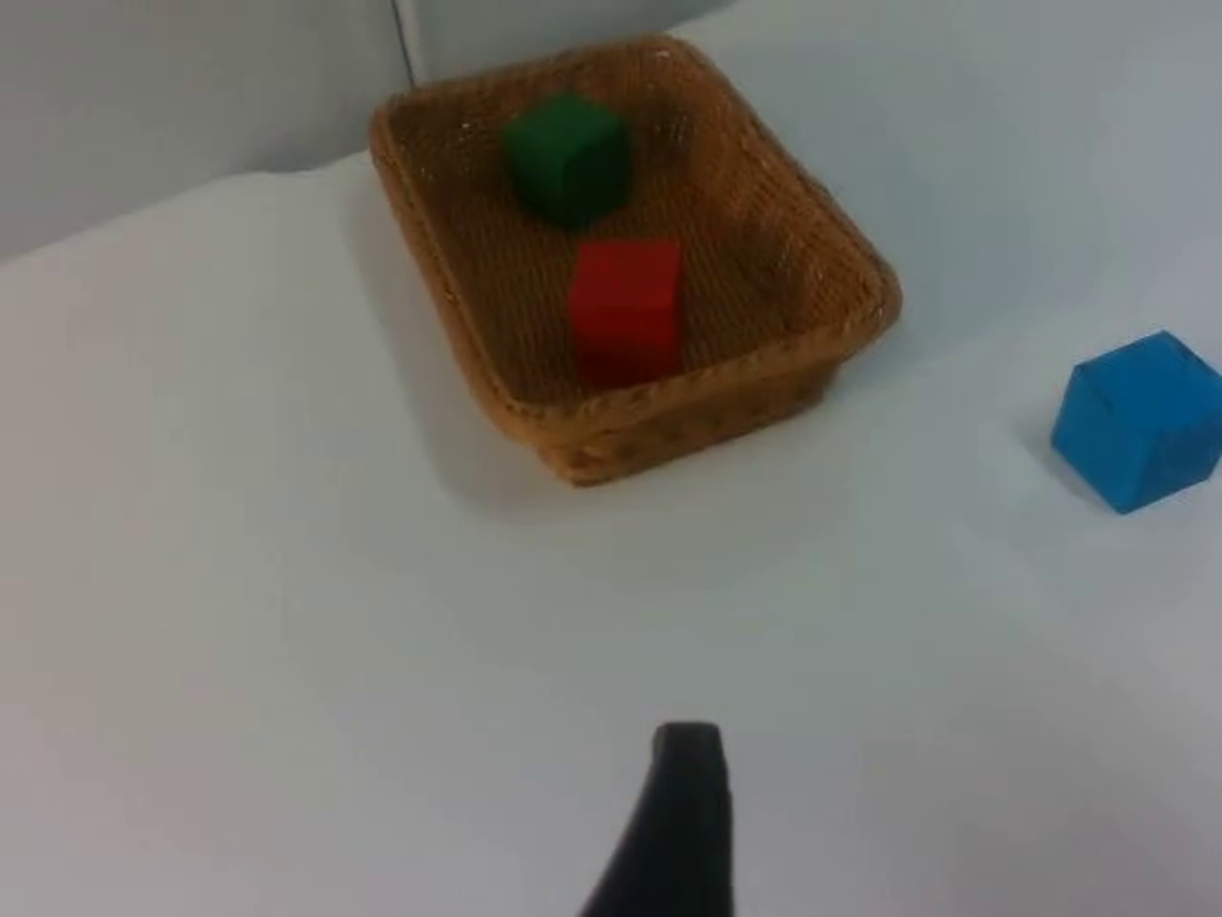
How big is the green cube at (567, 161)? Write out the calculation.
Physical span ~ 7.2 cm
Endpoints: (514, 190), (627, 129)
Apparent span = sqrt((627 - 514)**2 + (190 - 129)**2) = 128 px
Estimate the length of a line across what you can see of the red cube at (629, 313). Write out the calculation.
Physical span ~ 5.0 cm
Endpoints: (569, 313), (680, 313)
Apparent span = 680 - 569 = 111 px
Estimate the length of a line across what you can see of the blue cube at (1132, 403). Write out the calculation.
Physical span ~ 6.6 cm
Endpoints: (1110, 352), (1172, 494)
Apparent span = sqrt((1172 - 1110)**2 + (494 - 352)**2) = 155 px
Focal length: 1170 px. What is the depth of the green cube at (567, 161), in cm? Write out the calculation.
Depth = focal length * physical span / apparent span = 1170 * 7.2 / 128 = 65.8 cm
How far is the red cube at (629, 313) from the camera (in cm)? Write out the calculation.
Depth = focal length * physical span / apparent span = 1170 * 5.0 / 111 = 52.7 cm
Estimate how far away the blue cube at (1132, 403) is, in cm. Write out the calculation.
Depth = focal length * physical span / apparent span = 1170 * 6.6 / 155 = 49.8 cm
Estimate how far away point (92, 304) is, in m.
0.653
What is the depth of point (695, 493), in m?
0.533
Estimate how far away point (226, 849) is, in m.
0.432
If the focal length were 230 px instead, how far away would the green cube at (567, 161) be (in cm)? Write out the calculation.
Depth = focal length * physical span / apparent span = 230 * 7.2 / 128 = 12.9 cm
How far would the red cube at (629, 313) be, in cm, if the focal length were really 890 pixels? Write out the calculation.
Depth = focal length * physical span / apparent span = 890 * 5.0 / 111 = 40.1 cm
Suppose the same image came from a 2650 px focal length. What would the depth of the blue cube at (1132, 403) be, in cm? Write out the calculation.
Depth = focal length * physical span / apparent span = 2650 * 6.6 / 155 = 112.8 cm
